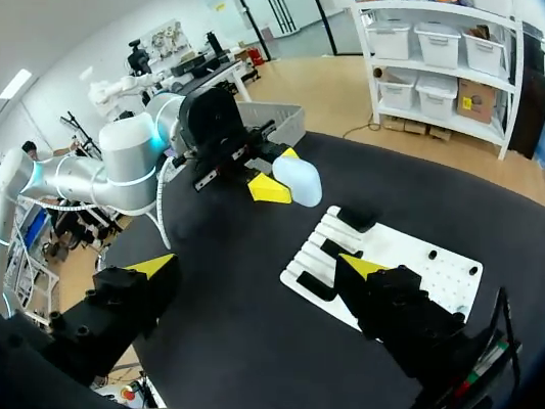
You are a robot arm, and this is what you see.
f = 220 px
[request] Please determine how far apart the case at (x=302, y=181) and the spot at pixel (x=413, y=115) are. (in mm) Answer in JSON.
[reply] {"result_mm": 1603}
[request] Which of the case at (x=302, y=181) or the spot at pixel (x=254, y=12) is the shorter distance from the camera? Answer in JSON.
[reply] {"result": "case at (x=302, y=181)"}
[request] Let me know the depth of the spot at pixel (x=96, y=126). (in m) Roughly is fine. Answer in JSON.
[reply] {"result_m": 2.48}
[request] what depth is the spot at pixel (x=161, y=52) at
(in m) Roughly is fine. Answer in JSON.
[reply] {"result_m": 2.92}
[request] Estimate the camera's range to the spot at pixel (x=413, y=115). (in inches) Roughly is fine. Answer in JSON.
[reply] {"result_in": 49}
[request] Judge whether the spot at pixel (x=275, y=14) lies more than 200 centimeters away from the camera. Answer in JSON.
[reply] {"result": true}
